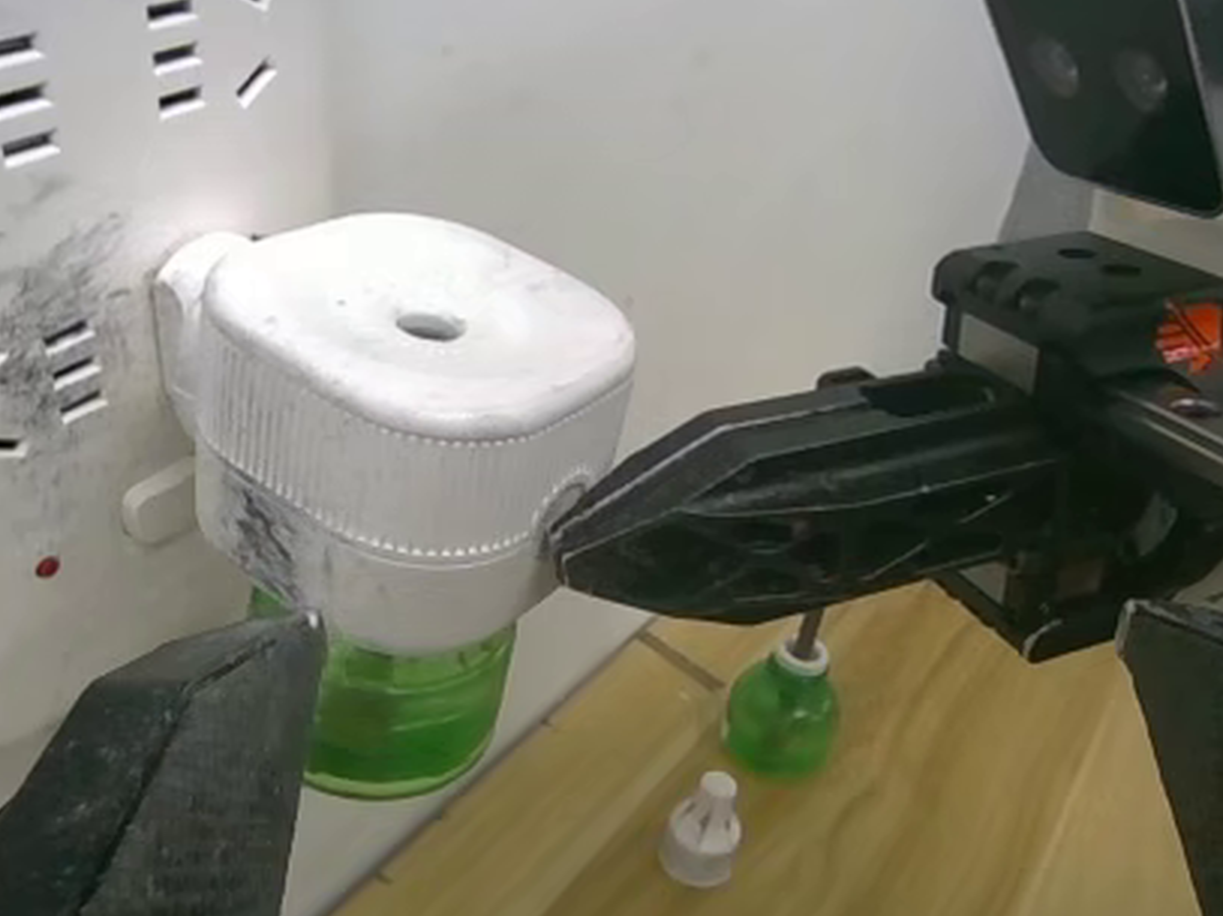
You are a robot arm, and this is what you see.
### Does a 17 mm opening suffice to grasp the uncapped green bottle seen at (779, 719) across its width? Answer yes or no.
no

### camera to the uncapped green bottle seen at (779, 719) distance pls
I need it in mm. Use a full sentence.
Relative to the camera, the uncapped green bottle seen at (779, 719) sits at a depth of 432 mm.

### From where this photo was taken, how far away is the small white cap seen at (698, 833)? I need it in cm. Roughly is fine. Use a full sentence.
The camera sees the small white cap seen at (698, 833) at a depth of 39 cm.

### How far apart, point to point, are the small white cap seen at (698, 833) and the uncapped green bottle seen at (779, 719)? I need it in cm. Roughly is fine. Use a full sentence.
The uncapped green bottle seen at (779, 719) lies at a distance from the small white cap seen at (698, 833) of about 6 cm.

